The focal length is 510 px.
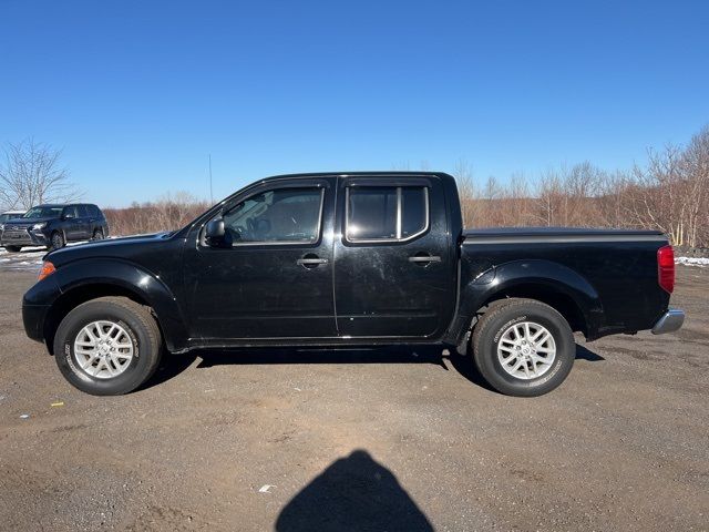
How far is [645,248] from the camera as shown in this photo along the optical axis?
445cm

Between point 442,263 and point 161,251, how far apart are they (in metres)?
2.45

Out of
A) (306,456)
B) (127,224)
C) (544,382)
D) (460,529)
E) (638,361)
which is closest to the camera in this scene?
(460,529)

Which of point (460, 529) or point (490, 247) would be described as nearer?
point (460, 529)

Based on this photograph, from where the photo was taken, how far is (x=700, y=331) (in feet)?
21.5

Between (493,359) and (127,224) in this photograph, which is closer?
(493,359)

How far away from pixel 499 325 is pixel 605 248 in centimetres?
114

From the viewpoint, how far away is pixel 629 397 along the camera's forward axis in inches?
174

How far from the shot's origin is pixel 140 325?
4438 millimetres

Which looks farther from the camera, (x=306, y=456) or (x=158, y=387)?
(x=158, y=387)

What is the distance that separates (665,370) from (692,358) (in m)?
0.65

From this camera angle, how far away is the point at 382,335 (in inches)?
179

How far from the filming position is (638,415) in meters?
4.04

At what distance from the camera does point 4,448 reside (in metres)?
3.55

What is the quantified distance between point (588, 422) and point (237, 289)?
119 inches

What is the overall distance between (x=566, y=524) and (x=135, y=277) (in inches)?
145

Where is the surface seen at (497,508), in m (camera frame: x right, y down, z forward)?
(0.79, 1.33, 2.82)

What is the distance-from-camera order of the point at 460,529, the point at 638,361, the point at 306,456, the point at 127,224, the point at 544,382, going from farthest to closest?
the point at 127,224 → the point at 638,361 → the point at 544,382 → the point at 306,456 → the point at 460,529

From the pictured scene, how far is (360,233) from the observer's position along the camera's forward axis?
14.7 ft

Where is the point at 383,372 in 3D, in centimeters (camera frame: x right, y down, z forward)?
(29, 106, 506)

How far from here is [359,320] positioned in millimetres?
4496

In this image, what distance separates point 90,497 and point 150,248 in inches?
84.2

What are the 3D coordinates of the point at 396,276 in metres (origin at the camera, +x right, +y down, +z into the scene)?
(0.36, 0.09, 4.43)
